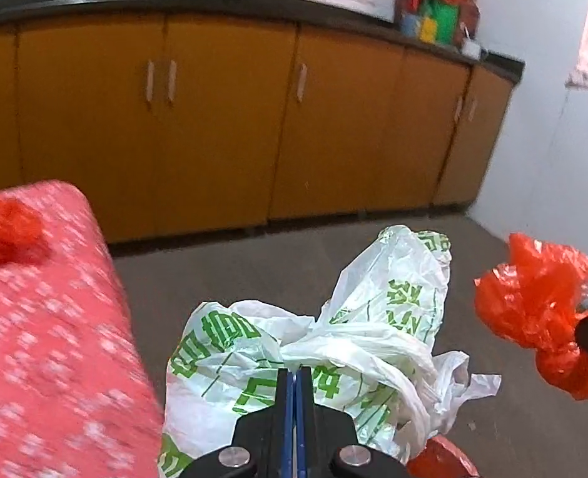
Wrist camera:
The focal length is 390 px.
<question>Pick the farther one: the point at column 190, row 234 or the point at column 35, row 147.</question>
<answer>The point at column 190, row 234.</answer>
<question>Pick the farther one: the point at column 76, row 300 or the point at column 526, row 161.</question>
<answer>The point at column 526, row 161.</answer>
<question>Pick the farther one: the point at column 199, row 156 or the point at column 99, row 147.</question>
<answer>The point at column 199, row 156.</answer>
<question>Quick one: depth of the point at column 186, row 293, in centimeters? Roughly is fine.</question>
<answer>103 centimeters.</answer>
